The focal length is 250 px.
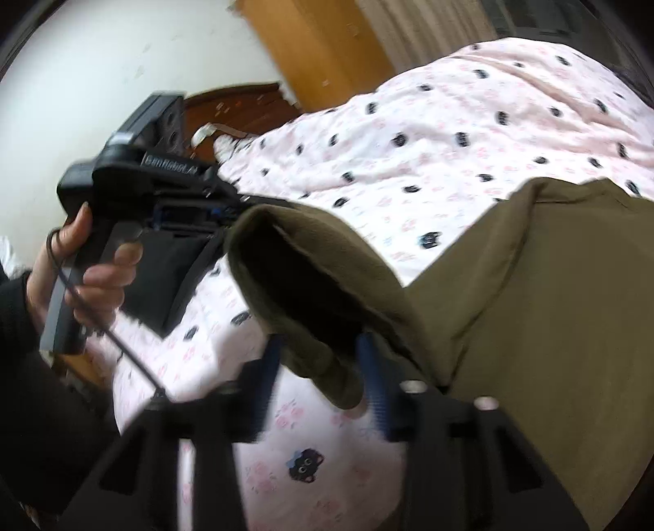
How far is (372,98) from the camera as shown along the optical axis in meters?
0.442

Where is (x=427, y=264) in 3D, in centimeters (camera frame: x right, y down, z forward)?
(9.3, -1.0, 21.0)

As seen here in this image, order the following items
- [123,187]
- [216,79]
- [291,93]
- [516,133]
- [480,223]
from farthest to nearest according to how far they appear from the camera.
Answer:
[291,93], [216,79], [516,133], [480,223], [123,187]

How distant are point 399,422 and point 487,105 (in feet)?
1.781

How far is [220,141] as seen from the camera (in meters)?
1.092

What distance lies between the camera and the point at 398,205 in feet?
0.995

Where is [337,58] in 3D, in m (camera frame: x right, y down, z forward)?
(0.089, -1.187, 1.012)

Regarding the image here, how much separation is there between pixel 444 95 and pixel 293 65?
4.290 ft

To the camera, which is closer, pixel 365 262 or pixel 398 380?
pixel 398 380

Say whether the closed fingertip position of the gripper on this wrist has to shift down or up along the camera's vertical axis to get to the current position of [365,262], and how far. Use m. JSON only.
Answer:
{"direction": "up", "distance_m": 0.043}

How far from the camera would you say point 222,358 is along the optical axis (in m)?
0.307

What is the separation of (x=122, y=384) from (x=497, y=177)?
0.744 m

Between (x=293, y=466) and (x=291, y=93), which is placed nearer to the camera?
(x=293, y=466)

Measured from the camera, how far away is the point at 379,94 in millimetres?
431

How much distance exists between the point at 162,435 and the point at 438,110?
54.8 cm

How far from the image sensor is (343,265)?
115mm

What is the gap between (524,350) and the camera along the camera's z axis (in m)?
0.113

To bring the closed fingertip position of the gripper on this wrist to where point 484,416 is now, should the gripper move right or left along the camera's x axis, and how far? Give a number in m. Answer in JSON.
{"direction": "right", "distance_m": 0.048}

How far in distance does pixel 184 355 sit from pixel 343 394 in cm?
32.2

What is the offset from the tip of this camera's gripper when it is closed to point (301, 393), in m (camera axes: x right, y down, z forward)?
(-0.015, 0.050, 0.042)

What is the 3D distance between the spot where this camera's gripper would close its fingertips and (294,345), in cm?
1.6

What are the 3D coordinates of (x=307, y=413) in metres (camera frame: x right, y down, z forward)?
(-0.009, 0.096, 0.157)

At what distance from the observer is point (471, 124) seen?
1.135 feet

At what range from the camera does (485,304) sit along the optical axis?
0.496 feet

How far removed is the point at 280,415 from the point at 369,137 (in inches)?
19.62

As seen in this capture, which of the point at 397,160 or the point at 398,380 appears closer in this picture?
the point at 398,380

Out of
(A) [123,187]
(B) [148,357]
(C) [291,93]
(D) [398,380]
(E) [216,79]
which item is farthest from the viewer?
(C) [291,93]
